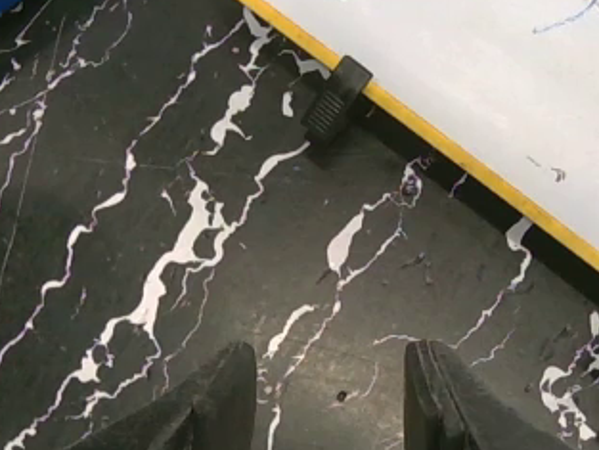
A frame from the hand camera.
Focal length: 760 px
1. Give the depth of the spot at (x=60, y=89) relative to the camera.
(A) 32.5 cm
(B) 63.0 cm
A
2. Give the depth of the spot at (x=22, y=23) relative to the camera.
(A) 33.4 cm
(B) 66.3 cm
A
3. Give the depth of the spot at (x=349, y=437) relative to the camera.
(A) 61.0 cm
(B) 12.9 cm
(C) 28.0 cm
C
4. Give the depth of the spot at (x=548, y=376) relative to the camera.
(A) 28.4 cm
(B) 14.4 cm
A
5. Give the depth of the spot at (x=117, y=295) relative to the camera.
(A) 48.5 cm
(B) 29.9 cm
B
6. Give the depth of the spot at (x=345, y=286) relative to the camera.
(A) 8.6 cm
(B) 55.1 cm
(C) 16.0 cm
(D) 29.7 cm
D
